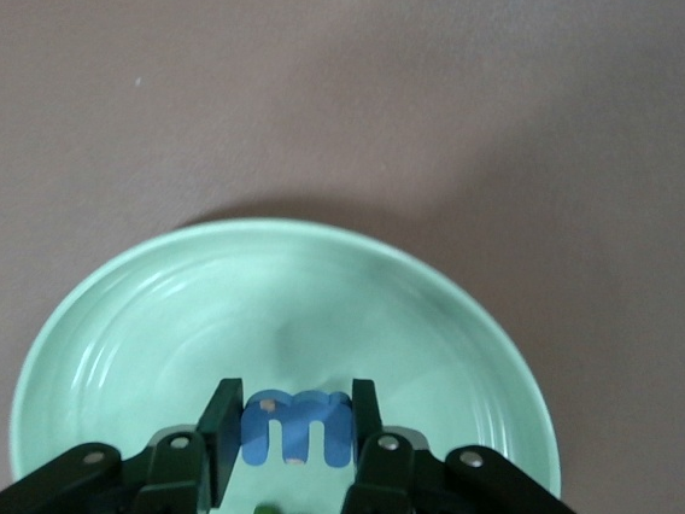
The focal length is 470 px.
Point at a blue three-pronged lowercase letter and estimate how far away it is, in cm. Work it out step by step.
Pixel: (297, 425)
Endpoints: (296, 462), (298, 394)
Size in the image = √((298 − 296)² + (462 − 394)²) = 68 px
True size ≈ 2.3 cm
Depth = focal length × true size / size in the image = 470 × 2.3 / 68 = 15.9 cm
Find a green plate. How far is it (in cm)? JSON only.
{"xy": [176, 299], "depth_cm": 17.8}
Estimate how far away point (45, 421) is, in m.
0.181
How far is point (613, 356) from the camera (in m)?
0.176
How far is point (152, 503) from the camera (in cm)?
8.7
